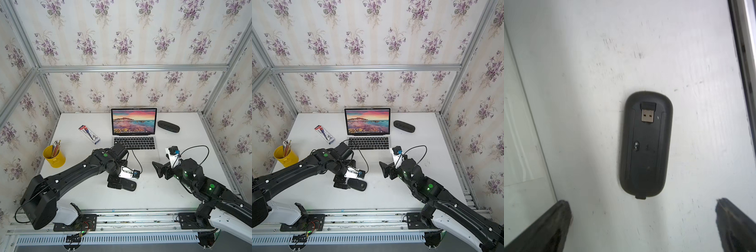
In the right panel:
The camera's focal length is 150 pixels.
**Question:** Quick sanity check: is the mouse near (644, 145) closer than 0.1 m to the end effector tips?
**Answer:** Yep

